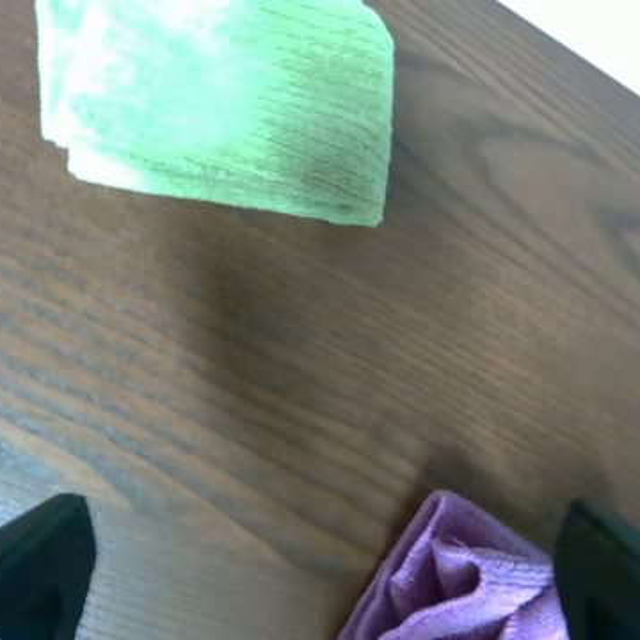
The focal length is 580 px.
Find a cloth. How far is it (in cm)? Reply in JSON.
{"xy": [217, 98], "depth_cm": 24.4}
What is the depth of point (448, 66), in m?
0.338
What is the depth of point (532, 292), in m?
0.332
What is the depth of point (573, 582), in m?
0.088
